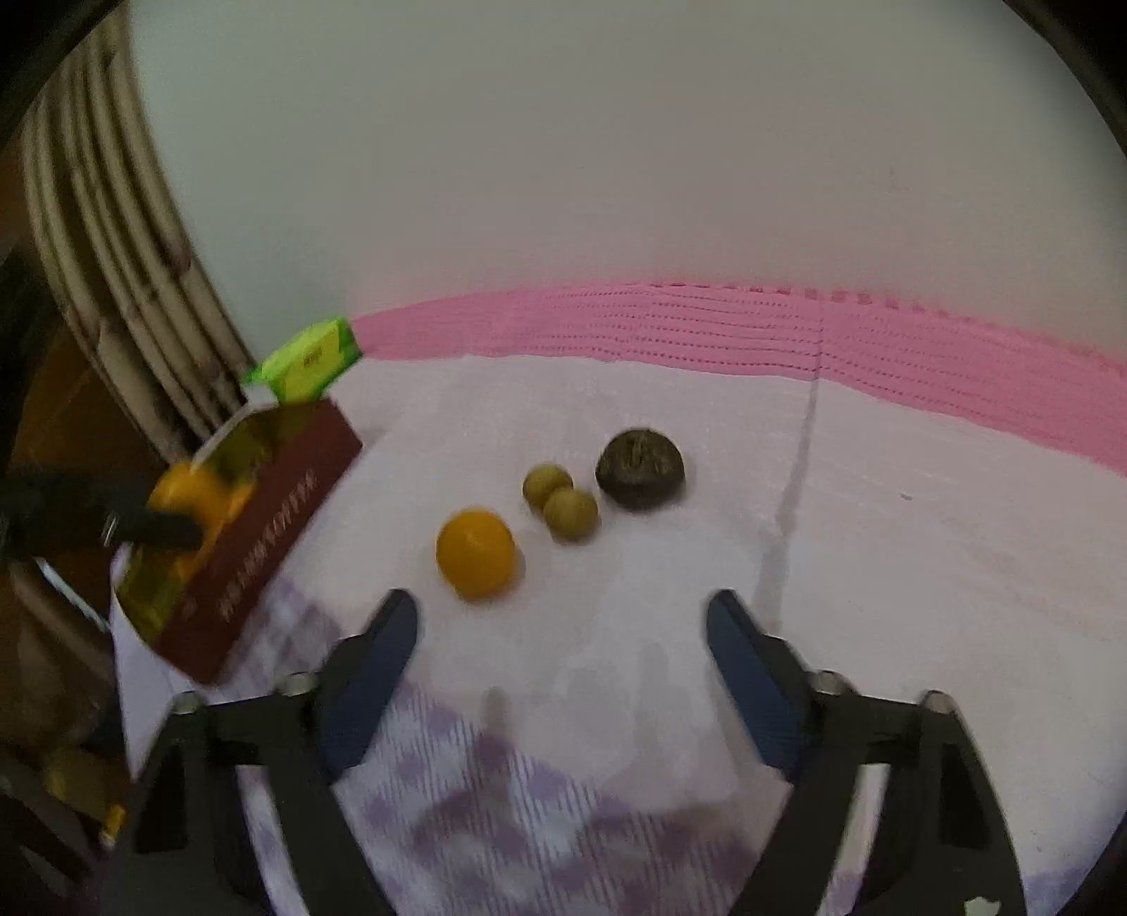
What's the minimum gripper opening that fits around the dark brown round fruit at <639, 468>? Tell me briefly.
Around 4.0 centimeters across.

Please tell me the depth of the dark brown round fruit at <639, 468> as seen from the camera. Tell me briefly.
Somewhere near 20.0 centimeters.

